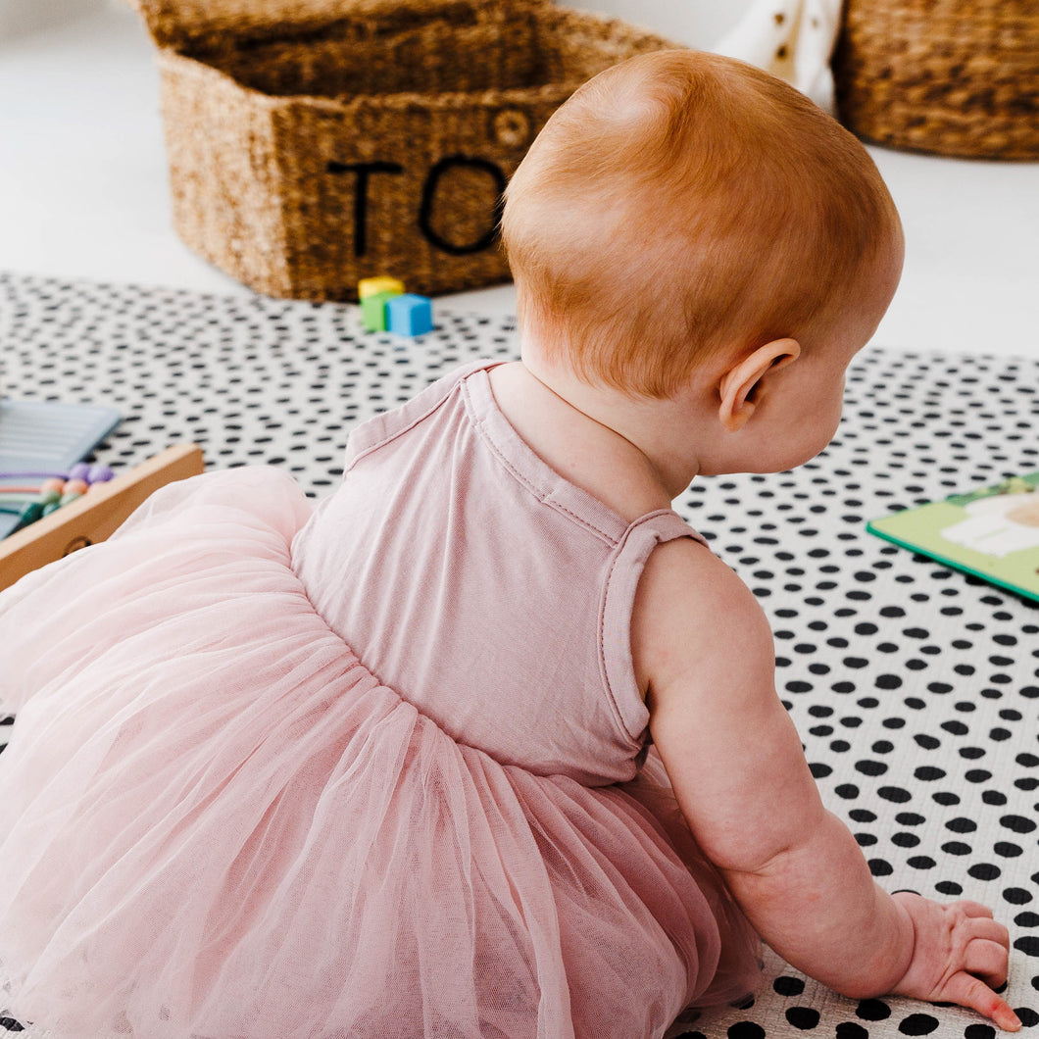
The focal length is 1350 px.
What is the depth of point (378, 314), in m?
1.720
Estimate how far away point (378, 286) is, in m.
1.736
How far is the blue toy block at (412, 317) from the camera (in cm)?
169.8
